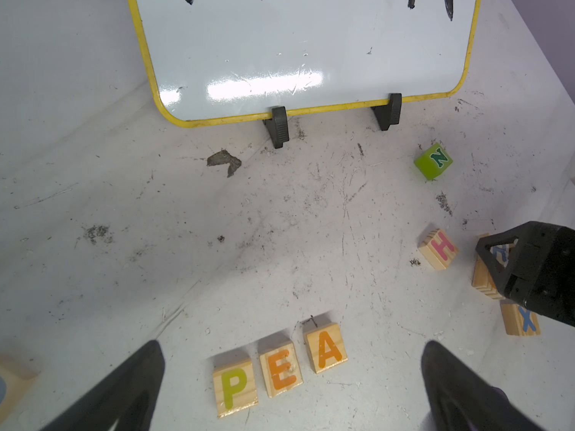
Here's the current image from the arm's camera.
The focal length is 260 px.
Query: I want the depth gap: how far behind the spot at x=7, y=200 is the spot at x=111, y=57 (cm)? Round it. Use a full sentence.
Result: The depth of the spot at x=111, y=57 exceeds that of the spot at x=7, y=200 by 5 cm.
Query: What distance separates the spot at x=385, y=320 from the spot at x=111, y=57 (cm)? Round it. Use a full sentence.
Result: The 3D distance between the spot at x=385, y=320 and the spot at x=111, y=57 comes to 37 cm.
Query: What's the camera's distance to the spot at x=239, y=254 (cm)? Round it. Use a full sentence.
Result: Seen from the camera, the spot at x=239, y=254 lies at a depth of 24 cm.
